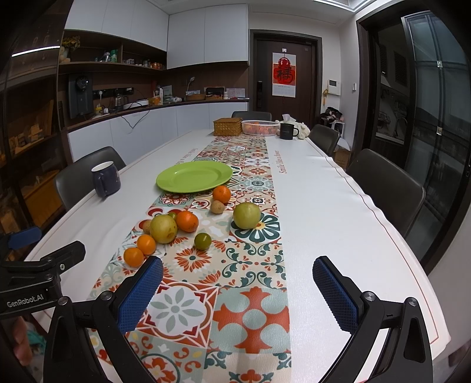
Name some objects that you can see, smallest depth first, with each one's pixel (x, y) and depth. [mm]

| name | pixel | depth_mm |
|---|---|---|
| orange fruit | [134, 257] | 235 |
| orange fruit | [145, 243] | 259 |
| green lime | [202, 241] | 275 |
| orange fruit | [186, 220] | 299 |
| orange fruit | [221, 193] | 384 |
| black mug | [107, 181] | 422 |
| green plate | [192, 176] | 525 |
| black chair | [326, 138] | 875 |
| black mug | [286, 131] | 1003 |
| woven brown basket | [222, 126] | 1053 |
| white plastic basket | [252, 127] | 1083 |
| black chair | [245, 115] | 1492 |

